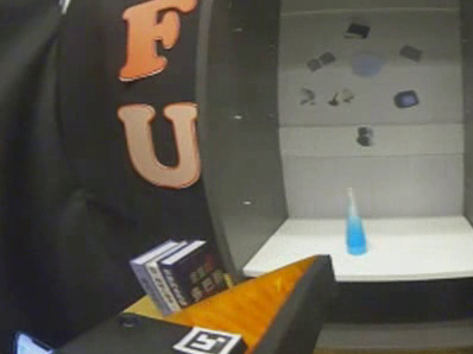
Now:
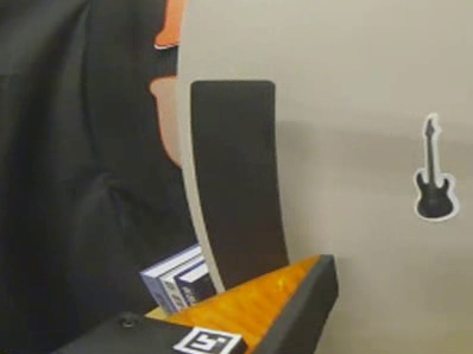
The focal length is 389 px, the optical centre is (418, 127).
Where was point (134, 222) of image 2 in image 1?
[110, 230]
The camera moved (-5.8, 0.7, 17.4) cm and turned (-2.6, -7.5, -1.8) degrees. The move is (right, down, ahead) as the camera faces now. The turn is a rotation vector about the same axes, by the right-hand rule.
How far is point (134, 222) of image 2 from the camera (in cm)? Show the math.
Same point in image 1: (110, 230)
Lens distortion: too large to triangulate
Estimated depth ~ 89.4 cm
